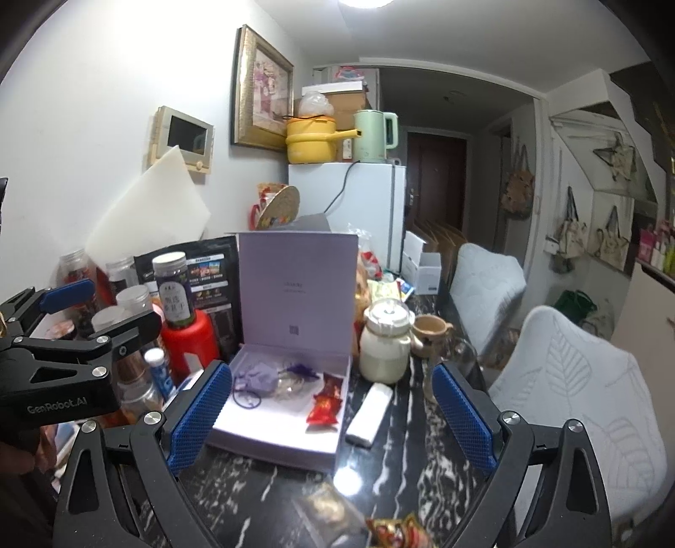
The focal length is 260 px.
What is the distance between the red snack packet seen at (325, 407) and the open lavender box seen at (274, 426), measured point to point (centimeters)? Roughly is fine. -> approx. 9 cm
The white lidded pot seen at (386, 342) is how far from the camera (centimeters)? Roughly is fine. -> approx. 44 cm
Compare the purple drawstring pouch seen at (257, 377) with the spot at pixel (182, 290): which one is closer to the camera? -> the spot at pixel (182, 290)
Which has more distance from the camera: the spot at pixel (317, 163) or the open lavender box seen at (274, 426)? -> the spot at pixel (317, 163)
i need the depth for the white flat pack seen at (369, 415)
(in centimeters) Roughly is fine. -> approx. 39 cm
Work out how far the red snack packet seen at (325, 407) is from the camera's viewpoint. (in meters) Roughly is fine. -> approx. 0.39 m
